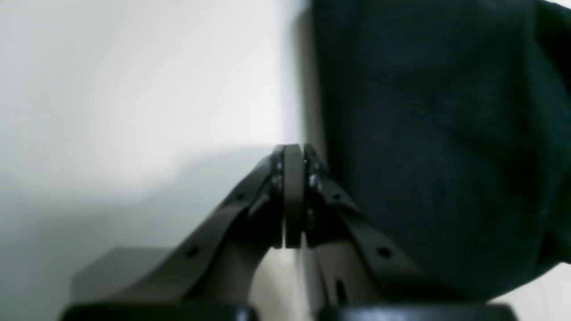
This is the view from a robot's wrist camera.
- I need to know which of the spot at (x=145, y=89) and the spot at (x=560, y=292) is farther from the camera.
= spot at (x=560, y=292)
- how far away is the spot at (x=301, y=125) from the camera in this shot
Use cm. Number only.
= 12.9
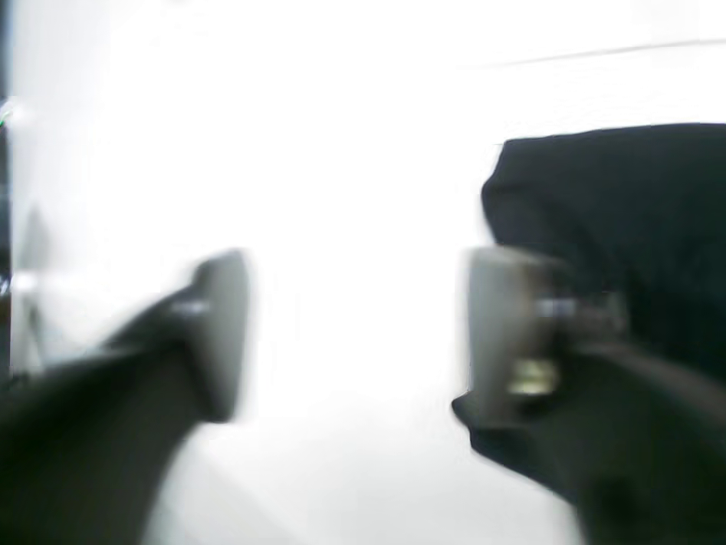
- I need to know which of the spot at (x=416, y=467) and the spot at (x=477, y=232) is farther from the camera.
= spot at (x=416, y=467)
- how far away is the spot at (x=284, y=389) from the camera in this shot
Use cm. Number only.
= 41.2
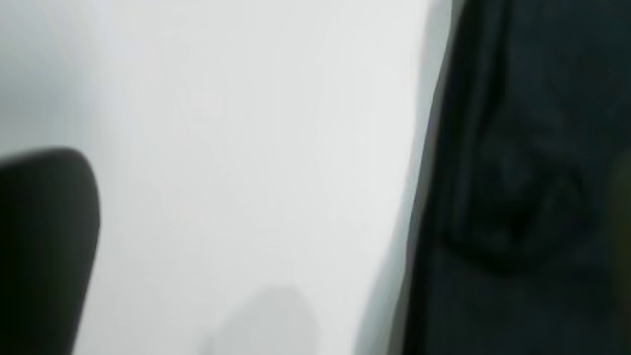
- how far away is the spot at (x=402, y=254) from the camera in this shot
Use cm. Number only.
= 23.3
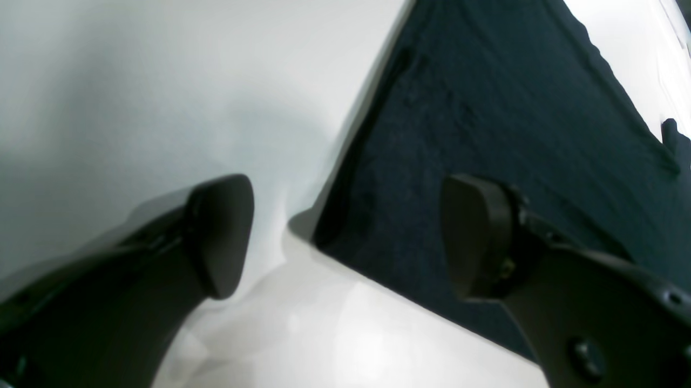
- how far away is the spot at (x=41, y=52) from the camera in this shot
Use cm. Number only.
= 10.7
